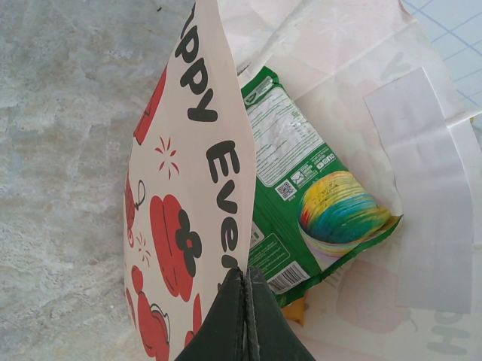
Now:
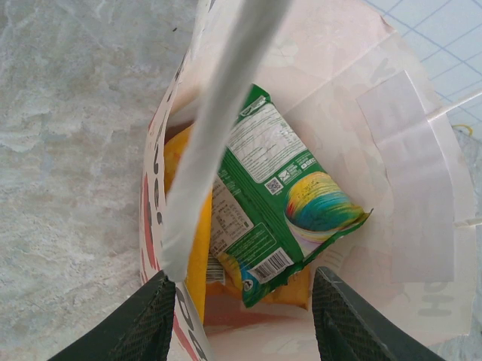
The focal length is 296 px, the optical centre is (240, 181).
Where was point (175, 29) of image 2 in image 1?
[159, 9]
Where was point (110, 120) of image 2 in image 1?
[87, 113]
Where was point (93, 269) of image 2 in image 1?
[73, 279]
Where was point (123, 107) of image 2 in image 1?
[103, 98]
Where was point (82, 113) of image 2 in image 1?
[55, 105]
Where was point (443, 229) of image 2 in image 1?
[461, 251]
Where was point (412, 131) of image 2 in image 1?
[427, 138]
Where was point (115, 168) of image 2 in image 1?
[95, 167]
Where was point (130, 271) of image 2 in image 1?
[113, 279]
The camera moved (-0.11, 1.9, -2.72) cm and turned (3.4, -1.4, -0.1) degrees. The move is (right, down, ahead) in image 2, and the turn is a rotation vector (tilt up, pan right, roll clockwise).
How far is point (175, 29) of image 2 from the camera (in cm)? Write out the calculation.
In image 1: (159, 9)
Lens distortion: small
With the camera's turn undone = (159, 9) rotated by (-3.4, 1.4, 0.1) degrees = (169, 33)
Disparity in x = 169 - 175 = -6 px, too small to triangulate
Depth ≈ 43.4 cm
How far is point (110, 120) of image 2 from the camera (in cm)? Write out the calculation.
In image 1: (87, 113)
Lens distortion: small
With the camera's turn undone = (87, 113) rotated by (-3.4, 1.4, 0.1) degrees = (98, 132)
Disparity in x = 98 - 110 = -12 px
Pixels from centre = 98 - 240 = -142 px
Depth = (focal length × move right - pixels from centre × move ahead) / disparity = (296 × (-0.11) - (-142) × (-2.72)) / (-12) = (-32.56 - 386.24) / (-12) = -418.8 / (-12) = 34.9 cm
